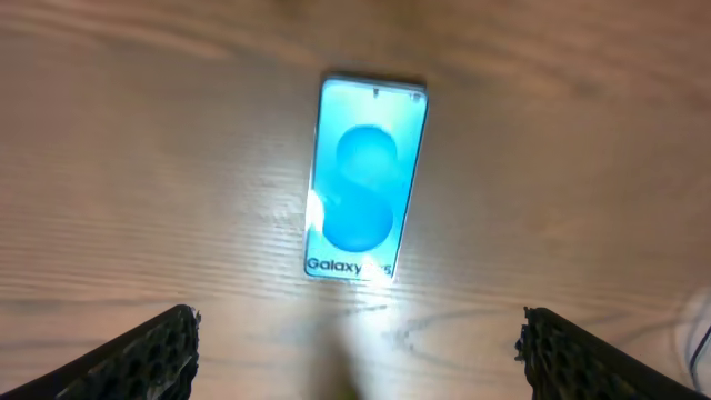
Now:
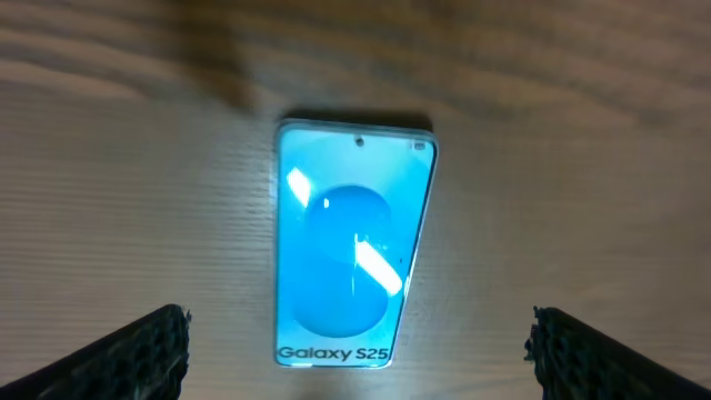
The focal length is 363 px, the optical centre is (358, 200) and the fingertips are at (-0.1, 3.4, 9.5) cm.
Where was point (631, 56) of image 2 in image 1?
[566, 40]
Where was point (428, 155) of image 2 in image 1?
[422, 104]
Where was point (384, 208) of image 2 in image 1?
[392, 145]
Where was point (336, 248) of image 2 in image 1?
[356, 175]
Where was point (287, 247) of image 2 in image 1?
[321, 171]
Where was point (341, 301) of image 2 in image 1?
[357, 219]
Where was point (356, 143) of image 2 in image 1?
[373, 93]
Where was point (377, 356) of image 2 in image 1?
[382, 271]
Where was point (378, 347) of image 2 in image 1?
[383, 263]
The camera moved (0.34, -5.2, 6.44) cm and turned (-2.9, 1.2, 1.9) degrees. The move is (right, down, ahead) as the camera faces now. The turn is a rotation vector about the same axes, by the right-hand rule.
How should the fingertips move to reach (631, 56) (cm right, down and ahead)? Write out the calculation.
Match in image 1: (566, 40)
Lens distortion: small
Without the rotation = (566, 40) rotated by (2.9, -1.2, -1.9) degrees = (555, 13)
Disparity in x = 555 - 631 = -76 px
Pixels from centre = 555 - 358 = 197 px
Depth = (focal length * move right - pixels from centre * move ahead) / disparity = (363 * 0.34 - 197 * 6.44) / (-76) = (123.42 - 1268.68) / (-76) = -1145.26 / (-76) = 15.1 cm
Right of the camera: about 11.6 cm
Down from the camera: about -6.1 cm
Offset = (right, down, depth) - fingertips = (11.6, -6.1, 15.1) - (-0.1, 3.4, 9.5) = (11.7, -9.5, 5.6) cm
Is that point where the fingertips would close? no
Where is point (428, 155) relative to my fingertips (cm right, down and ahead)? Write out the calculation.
Match in image 1: (422, 104)
Lens distortion: small
Without the rotation = (422, 104) rotated by (2.9, -1.2, -1.9) degrees = (412, 82)
Disparity in y = 82 - 155 = -73 px
Pixels from centre = 82 - 200 = -118 px
Depth = (focal length * move down - pixels from centre * move ahead) / disparity = (363 * (-5.2) - (-118) * 6.44) / (-73) = (-1887.6 - (-759.92)) / (-73) = -1127.68 / (-73) = 15.4 cm
Right of the camera = (x - centre x) * depth / focal length = (428 - 358) * 15.4 / 363 = 3.0 cm
Down from the camera = (y - centre y) * depth / focal length = (155 - 200) * 15.4 / 363 = -1.9 cm
Offset = (right, down, depth) - fingertips = (3.0, -1.9, 15.4) - (-0.1, 3.4, 9.5) = (3.1, -5.3, 5.9) cm
Is that point where the fingertips would close? no
